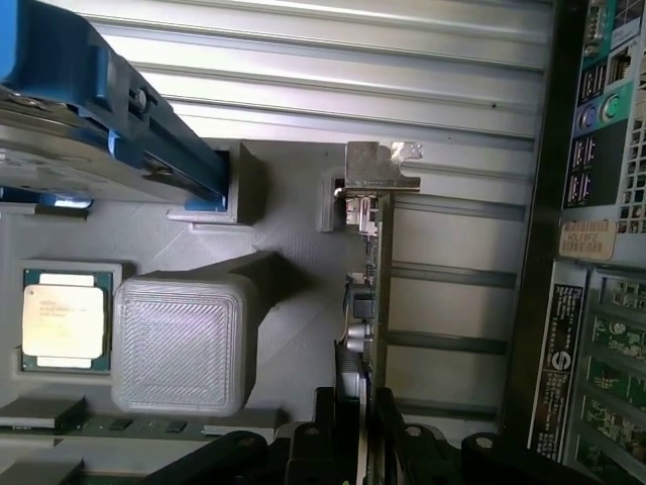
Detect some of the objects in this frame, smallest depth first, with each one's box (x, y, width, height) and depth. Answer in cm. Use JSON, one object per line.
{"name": "gray plastic block", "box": [112, 252, 173, 164], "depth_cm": 8.1}
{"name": "CPU processor", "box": [20, 260, 102, 114], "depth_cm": 20.6}
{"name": "green RAM module", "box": [593, 317, 53, 44], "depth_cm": 20.6}
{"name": "green RAM module", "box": [587, 359, 59, 51], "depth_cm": 20.7}
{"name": "green RAM module", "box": [583, 397, 63, 66], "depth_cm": 20.8}

